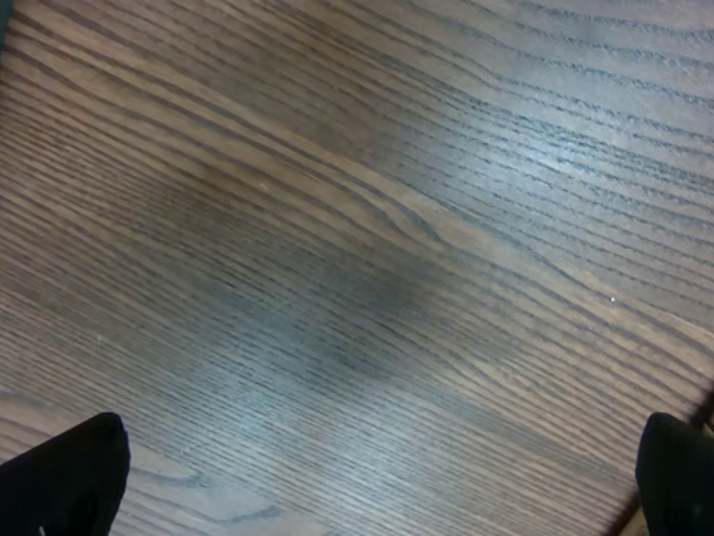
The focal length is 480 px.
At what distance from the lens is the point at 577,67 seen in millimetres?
178

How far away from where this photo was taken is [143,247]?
0.206m

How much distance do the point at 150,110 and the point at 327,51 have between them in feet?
0.242

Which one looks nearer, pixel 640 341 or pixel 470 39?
pixel 470 39

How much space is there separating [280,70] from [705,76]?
16.1 cm

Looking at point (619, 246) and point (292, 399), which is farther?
point (292, 399)

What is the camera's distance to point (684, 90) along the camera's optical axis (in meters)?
0.177

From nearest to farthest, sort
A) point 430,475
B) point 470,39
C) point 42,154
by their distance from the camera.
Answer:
point 470,39 → point 42,154 → point 430,475

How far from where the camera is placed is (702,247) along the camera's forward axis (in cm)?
19.0

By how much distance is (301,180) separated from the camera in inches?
7.67

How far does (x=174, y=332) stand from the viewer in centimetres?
21.5

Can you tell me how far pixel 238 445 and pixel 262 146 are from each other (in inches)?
5.36

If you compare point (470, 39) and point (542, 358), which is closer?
point (470, 39)

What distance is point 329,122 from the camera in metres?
0.189

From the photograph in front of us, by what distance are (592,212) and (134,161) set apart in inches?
7.31

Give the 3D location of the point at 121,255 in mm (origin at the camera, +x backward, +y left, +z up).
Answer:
(-208, 100, 5)

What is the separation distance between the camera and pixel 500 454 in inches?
8.57

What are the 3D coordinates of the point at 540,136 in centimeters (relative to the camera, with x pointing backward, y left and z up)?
(-18.5, -7.2, 5.1)

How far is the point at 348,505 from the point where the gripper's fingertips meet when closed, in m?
0.157

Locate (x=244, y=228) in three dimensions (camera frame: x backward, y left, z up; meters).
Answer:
(-0.201, 0.046, 0.016)

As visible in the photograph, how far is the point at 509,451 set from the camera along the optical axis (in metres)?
0.217

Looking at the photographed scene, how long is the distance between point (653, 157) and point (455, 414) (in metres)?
0.134

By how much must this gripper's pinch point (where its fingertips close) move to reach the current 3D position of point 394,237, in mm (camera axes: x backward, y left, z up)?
(-102, -13, 46)

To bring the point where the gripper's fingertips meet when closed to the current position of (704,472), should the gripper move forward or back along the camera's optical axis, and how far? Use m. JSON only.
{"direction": "back", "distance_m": 0.022}

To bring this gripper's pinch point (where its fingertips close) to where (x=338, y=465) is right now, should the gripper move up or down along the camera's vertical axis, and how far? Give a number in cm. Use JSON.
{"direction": "down", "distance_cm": 5.8}

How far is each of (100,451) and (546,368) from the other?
17.5cm

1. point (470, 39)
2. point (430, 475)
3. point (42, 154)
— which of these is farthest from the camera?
point (430, 475)
